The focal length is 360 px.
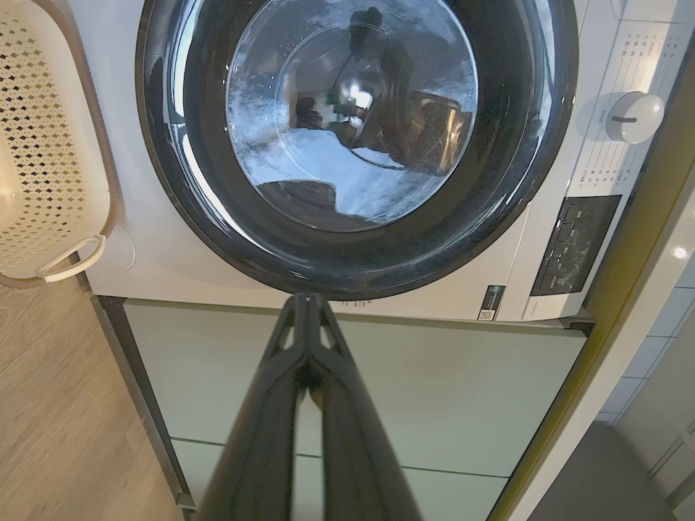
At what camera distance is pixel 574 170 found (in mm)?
448

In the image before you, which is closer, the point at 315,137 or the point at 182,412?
the point at 315,137

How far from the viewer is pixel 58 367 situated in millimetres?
554

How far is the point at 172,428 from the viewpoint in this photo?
794 mm

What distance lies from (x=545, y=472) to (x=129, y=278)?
83.6cm

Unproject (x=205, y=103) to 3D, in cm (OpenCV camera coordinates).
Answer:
(-17.5, -19.3, 41.3)

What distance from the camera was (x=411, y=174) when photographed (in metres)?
0.462

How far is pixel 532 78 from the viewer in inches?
14.33

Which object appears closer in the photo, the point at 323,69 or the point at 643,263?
the point at 323,69

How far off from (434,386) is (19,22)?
0.781 m

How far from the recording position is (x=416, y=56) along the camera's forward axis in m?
0.403

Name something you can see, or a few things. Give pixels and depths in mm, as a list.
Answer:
- door (352,260): 490 mm

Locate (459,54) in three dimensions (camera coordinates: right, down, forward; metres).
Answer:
(0.123, -0.227, 0.394)

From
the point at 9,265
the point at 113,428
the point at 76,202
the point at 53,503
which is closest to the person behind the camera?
the point at 9,265

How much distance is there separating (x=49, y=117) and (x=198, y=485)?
3.100 ft

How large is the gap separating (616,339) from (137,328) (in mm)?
786

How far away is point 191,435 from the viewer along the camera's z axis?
2.619 ft

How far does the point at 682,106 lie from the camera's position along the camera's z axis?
42.8 centimetres
